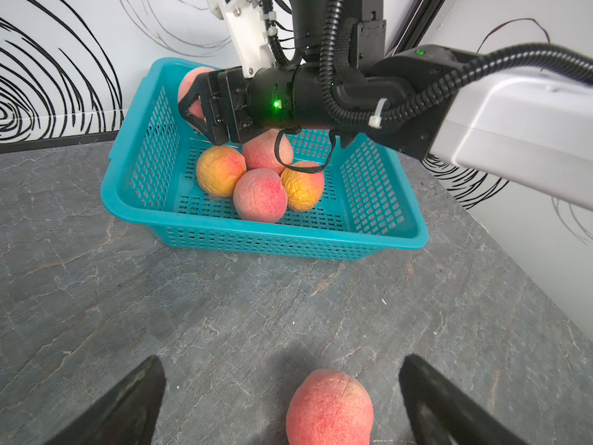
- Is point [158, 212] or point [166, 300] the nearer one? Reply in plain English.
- From the camera's viewpoint, the closer of point [158, 212] and point [166, 300] is point [158, 212].
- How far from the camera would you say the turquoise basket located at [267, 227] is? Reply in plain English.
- The camera is separated from the turquoise basket located at [267, 227] by 24.1 cm.
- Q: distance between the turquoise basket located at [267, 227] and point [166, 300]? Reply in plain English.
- The estimated distance from point [166, 300] to the turquoise basket located at [267, 227] is 14.5 cm.
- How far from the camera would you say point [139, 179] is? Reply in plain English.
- The image puts point [139, 179] at a depth of 25.5 cm.
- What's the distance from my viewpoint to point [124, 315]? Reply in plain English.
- Point [124, 315] lies at roughly 25.2 cm from the camera.
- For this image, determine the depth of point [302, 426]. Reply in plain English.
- Point [302, 426] has a depth from the camera of 20.7 cm.
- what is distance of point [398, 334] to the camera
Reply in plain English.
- The estimated depth of point [398, 334] from the camera is 34.9 cm.
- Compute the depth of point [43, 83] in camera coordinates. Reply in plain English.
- Point [43, 83] is at a depth of 31.7 cm.
